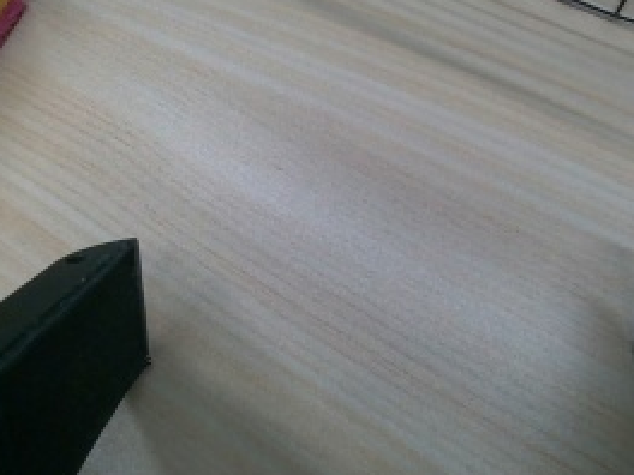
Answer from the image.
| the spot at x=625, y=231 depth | 4.2in |
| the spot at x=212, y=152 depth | 4.7in |
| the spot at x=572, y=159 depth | 4.5in |
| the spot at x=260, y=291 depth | 4.1in |
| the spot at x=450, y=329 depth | 3.9in |
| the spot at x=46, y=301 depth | 2.5in |
